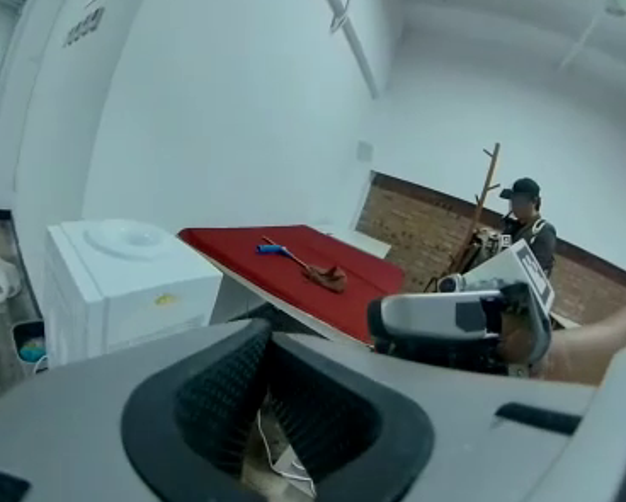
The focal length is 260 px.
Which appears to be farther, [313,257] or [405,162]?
[405,162]

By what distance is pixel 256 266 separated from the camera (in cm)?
86.4

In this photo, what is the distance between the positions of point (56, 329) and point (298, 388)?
585mm

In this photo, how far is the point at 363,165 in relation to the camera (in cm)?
255.3

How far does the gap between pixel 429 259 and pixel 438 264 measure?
0.105 metres

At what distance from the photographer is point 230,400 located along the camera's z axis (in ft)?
0.269

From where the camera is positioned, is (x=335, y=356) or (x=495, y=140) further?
(x=495, y=140)

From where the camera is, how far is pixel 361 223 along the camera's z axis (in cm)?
282.8

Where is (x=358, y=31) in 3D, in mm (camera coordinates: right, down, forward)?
(353, -1421, 1345)

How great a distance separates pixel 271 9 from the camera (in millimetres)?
760

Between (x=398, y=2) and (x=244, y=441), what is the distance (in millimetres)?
2970

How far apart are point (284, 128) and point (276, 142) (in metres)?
0.093

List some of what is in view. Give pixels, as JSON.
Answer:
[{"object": "person", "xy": [517, 216]}]

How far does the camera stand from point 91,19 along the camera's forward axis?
0.533 metres

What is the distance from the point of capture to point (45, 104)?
74.9 centimetres

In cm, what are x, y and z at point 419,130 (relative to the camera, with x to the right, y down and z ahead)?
(109.0, -116.4, 234.3)

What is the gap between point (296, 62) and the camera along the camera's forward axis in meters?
1.057

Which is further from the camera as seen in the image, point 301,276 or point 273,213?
point 273,213
